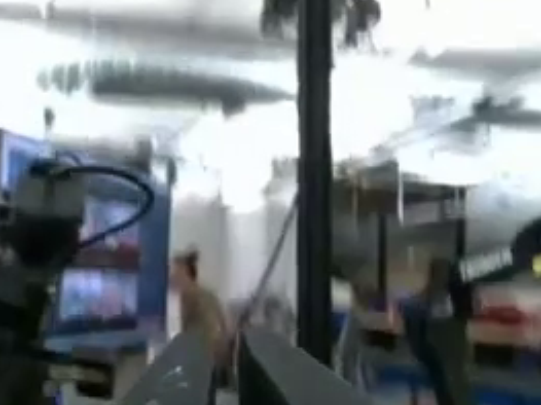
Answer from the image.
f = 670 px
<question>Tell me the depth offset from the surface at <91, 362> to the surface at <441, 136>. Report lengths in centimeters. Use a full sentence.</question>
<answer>The front-to-back separation from the surface at <91, 362> back to the surface at <441, 136> is 487 centimetres.</answer>
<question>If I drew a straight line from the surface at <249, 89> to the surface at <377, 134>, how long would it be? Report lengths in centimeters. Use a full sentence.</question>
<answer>The real-world distance between the surface at <249, 89> and the surface at <377, 134> is approximately 113 centimetres.</answer>
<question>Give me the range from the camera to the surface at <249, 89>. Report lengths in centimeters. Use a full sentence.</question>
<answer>The scene depth at the surface at <249, 89> is 469 centimetres.</answer>
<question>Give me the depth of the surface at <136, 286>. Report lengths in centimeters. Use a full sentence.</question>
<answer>From the lens, the surface at <136, 286> is about 152 centimetres away.</answer>
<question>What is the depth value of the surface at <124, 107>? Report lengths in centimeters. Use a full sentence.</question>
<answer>Seen from the camera, the surface at <124, 107> lies at a depth of 471 centimetres.</answer>
